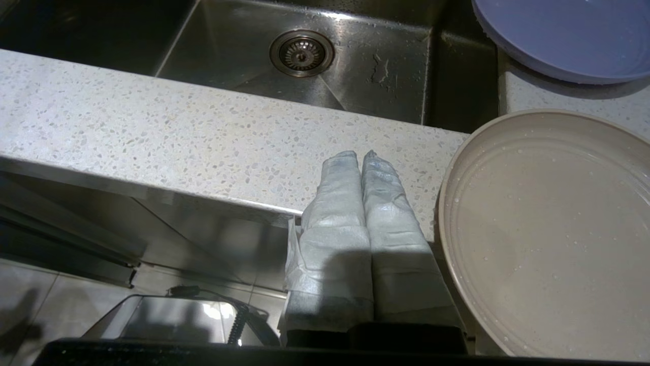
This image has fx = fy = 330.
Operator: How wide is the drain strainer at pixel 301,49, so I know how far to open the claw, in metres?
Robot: 0.113
